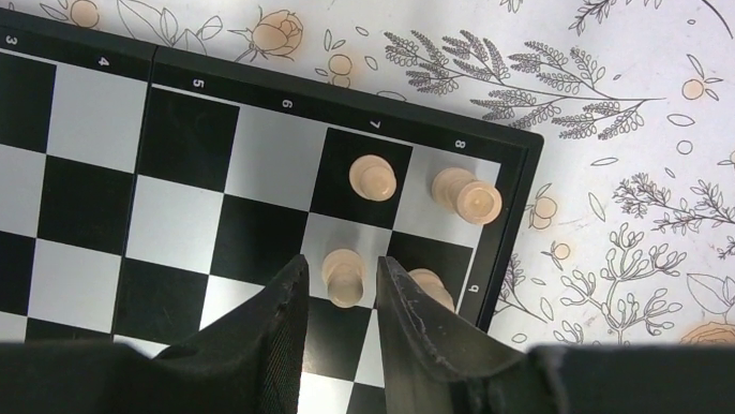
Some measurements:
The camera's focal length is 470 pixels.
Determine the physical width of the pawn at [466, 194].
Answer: 12 mm.
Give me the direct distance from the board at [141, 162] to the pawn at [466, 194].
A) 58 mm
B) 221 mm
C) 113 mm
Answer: C)
